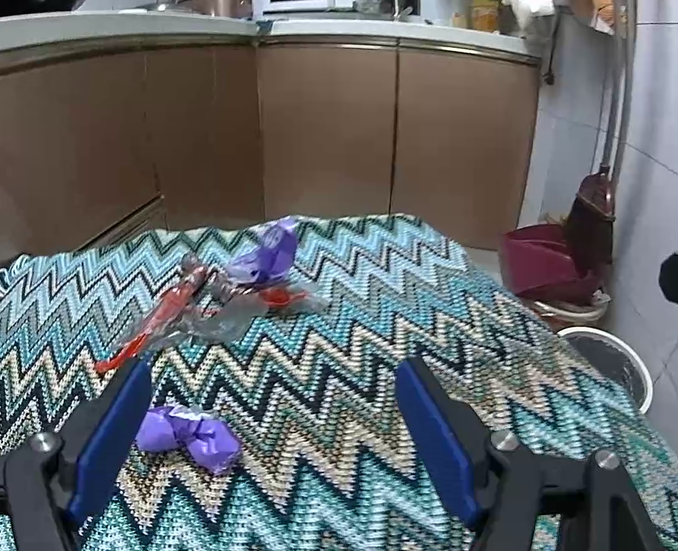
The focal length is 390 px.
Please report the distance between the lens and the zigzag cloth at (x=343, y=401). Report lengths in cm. From where the picture was taken, the zigzag cloth at (x=343, y=401) is about 29.0cm away.
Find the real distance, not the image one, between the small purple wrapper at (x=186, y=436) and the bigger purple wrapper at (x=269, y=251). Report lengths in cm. The vector from the small purple wrapper at (x=186, y=436) to the bigger purple wrapper at (x=269, y=251) has a length of 18.7cm.
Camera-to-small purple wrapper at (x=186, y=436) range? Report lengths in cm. Judging by eye, the small purple wrapper at (x=186, y=436) is 22.2cm from the camera.
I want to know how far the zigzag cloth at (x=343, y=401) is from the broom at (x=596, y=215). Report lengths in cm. From the zigzag cloth at (x=343, y=401) to the broom at (x=596, y=215) it is 70.0cm.
